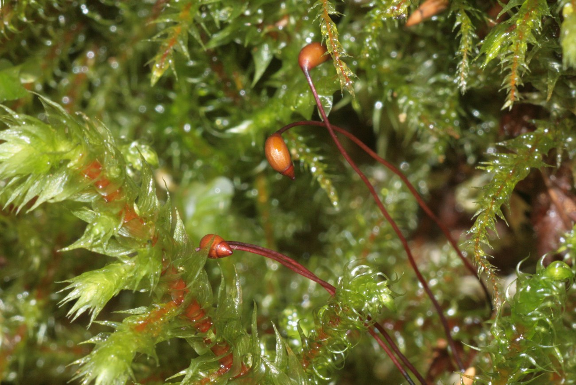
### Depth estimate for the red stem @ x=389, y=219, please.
Approx. 35 mm

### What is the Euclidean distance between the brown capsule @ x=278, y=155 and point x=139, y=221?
Approx. 7 mm

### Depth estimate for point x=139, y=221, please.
Approx. 30 mm

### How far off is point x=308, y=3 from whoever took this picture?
Approx. 36 mm

